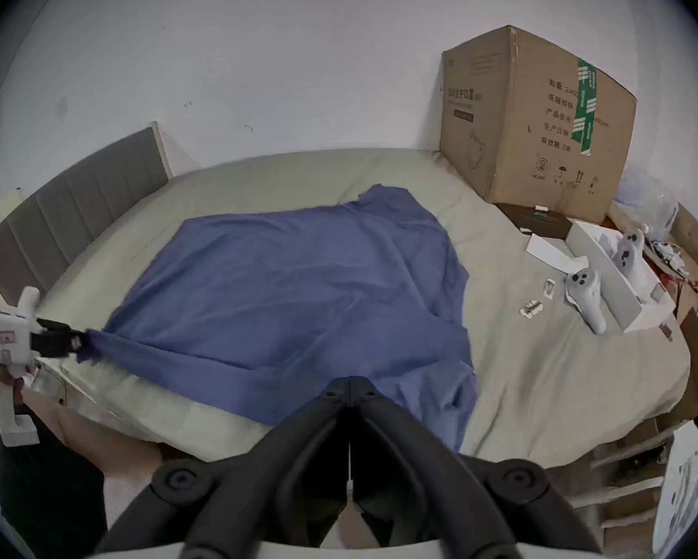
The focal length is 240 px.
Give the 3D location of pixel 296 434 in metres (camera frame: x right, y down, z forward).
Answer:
(-0.016, 0.049, 0.066)

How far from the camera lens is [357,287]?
13.92 inches

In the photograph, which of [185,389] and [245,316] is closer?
[185,389]

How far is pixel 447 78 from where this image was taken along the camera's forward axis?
75.1 centimetres

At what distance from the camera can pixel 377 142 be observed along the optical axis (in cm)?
104.1

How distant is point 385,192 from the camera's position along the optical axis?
0.558 metres

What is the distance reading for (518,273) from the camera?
0.367 m

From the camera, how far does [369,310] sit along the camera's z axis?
0.319 m

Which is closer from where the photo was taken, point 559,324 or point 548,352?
point 548,352

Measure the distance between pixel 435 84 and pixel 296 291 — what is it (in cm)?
110.8

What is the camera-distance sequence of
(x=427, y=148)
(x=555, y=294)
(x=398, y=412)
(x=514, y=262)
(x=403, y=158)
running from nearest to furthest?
(x=398, y=412)
(x=555, y=294)
(x=514, y=262)
(x=403, y=158)
(x=427, y=148)

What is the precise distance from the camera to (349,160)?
2.860ft

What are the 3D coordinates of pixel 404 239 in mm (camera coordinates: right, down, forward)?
(100, -72, 427)

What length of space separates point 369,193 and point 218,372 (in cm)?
48.8

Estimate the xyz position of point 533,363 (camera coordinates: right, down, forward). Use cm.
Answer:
(23.7, 10.7, 24.2)

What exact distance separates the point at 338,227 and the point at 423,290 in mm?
214

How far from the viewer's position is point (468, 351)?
10.40 inches

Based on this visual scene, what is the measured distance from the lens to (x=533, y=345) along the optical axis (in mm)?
261

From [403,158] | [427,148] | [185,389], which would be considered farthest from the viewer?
[427,148]

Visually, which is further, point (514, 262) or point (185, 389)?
point (514, 262)

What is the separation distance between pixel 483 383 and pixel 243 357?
287 mm

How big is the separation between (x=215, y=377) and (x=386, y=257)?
306 millimetres

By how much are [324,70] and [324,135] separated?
318 millimetres
